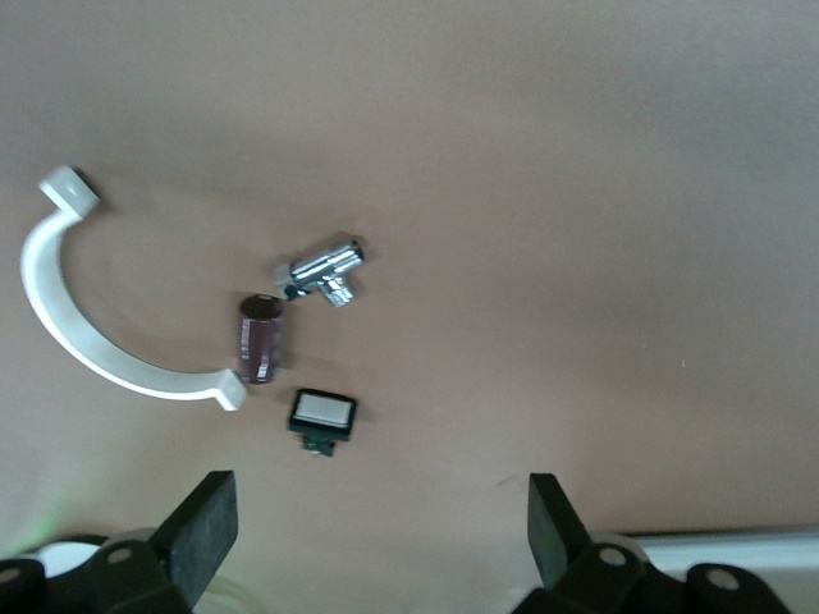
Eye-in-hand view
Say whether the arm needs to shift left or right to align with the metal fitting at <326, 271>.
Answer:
left
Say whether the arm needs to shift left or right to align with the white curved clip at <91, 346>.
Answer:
left
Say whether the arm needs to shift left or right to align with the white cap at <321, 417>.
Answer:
left
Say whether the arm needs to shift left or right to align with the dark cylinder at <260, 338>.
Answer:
left
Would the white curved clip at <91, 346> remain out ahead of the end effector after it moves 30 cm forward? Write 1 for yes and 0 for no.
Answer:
0
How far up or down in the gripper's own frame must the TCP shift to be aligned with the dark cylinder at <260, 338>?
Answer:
up 29 mm
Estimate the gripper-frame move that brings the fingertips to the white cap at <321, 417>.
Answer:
left 61 mm / down 38 mm / forward 216 mm
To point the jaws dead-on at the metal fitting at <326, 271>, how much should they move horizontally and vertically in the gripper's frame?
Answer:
left 45 mm / up 74 mm
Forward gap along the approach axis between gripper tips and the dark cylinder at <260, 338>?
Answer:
180 mm
